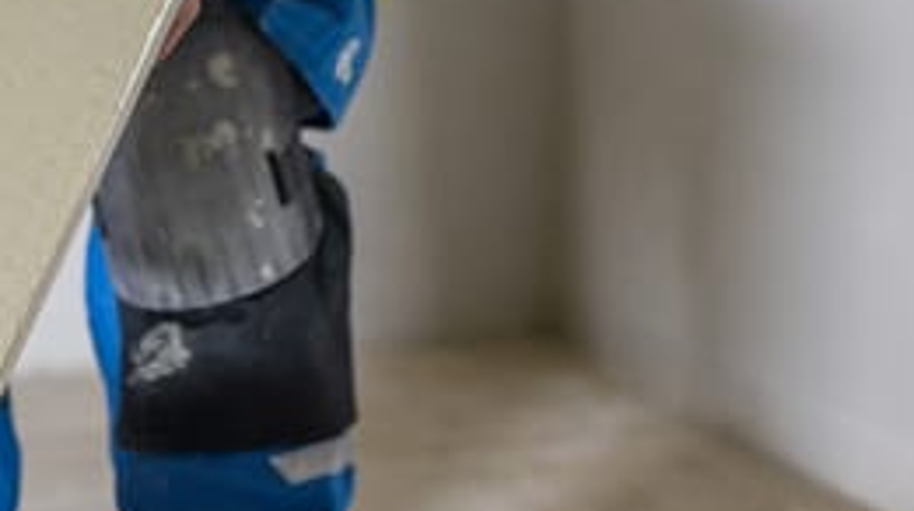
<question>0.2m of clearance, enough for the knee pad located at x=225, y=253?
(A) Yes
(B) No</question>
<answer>A</answer>
